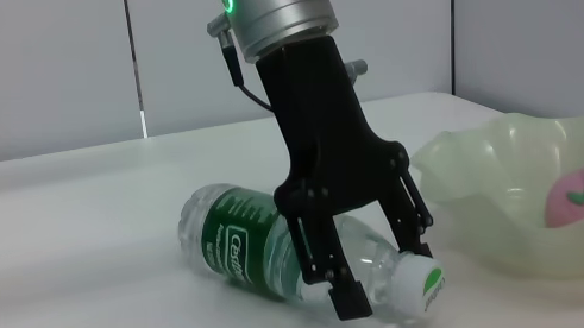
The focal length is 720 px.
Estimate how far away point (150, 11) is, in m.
0.83
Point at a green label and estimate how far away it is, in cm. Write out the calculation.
Position in the image: (242, 218)
Endpoints: (233, 278), (244, 190)
Size in the image = sqrt((244 - 233)^2 + (278 - 190)^2) = 89 px
Physical size: about 5.9 cm
Depth = focal length * physical size / size in the image = 720 * 5.9 / 89 = 47.7 cm
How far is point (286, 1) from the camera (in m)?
0.36
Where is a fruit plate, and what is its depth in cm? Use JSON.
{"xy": [490, 175], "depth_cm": 55.8}
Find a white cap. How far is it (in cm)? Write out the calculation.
Position in the image: (419, 282)
Endpoints: (405, 315), (427, 256)
Size in the image = sqrt((427 - 405)^2 + (315 - 256)^2) = 63 px
Physical size: about 3.5 cm
Depth = focal length * physical size / size in the image = 720 * 3.5 / 63 = 40.0 cm
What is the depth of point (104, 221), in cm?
60.9
